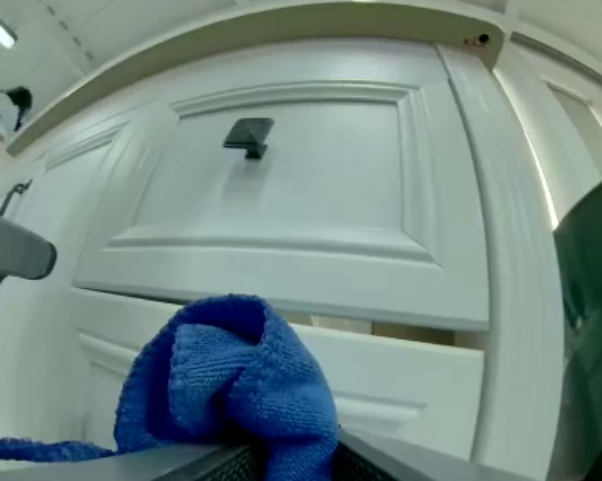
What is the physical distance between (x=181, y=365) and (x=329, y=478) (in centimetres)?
7.3

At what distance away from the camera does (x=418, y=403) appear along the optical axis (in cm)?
8.4

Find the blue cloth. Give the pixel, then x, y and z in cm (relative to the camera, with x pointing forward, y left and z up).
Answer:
[220, 381], at (6.7, 2.7, -4.6)

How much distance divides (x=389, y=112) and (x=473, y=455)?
230 mm

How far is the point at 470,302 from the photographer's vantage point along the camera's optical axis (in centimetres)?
10.4

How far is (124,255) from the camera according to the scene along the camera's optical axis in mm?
148

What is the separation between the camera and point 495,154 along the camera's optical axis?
0.485ft

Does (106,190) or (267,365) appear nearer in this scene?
(267,365)

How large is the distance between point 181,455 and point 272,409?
0.04 meters

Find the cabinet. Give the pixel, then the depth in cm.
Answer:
[315, 198], 15.1 cm

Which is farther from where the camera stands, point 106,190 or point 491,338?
point 106,190

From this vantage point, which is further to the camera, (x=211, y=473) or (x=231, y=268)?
(x=231, y=268)

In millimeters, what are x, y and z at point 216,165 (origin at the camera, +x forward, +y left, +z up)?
(180, 63, 59)

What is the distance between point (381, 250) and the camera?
12.4cm

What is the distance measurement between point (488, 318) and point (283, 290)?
108mm

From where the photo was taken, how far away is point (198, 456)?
5.1 cm

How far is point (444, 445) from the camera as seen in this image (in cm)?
7.2

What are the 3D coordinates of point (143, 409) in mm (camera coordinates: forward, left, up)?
(65, 62, -60)

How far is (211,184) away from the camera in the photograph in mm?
171
